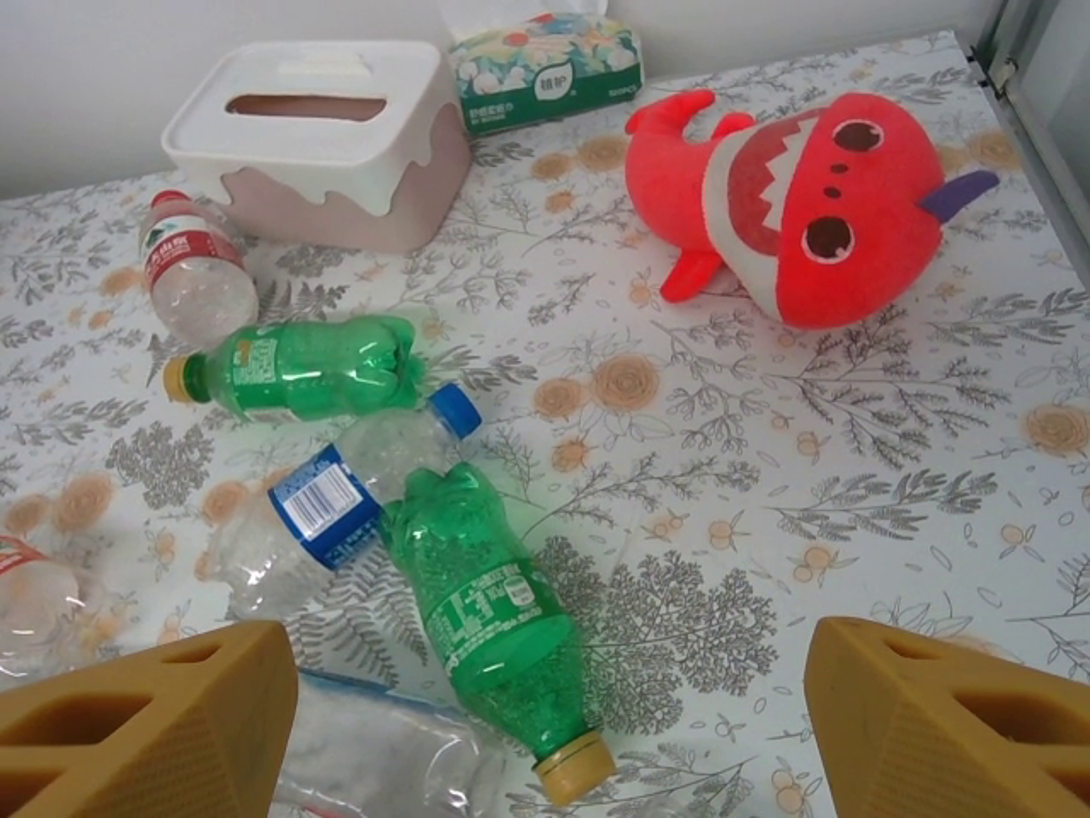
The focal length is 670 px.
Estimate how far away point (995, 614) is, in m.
0.301
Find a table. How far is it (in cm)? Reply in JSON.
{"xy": [886, 512], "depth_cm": 33.2}
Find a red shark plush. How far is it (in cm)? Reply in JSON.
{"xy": [792, 188], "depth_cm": 33.6}
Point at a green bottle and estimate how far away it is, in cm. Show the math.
Pixel: (486, 622)
Opposite edges: (441, 666), (557, 601)
Span in pixels = √((557 - 441)² + (666 - 601)²) = 133 px
Actual span ≈ 5.7 cm
Distance from the camera = focal length · actual span / span in pixels = 670 · 5.7 / 133 = 28.7 cm
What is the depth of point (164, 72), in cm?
57.7
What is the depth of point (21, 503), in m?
0.444
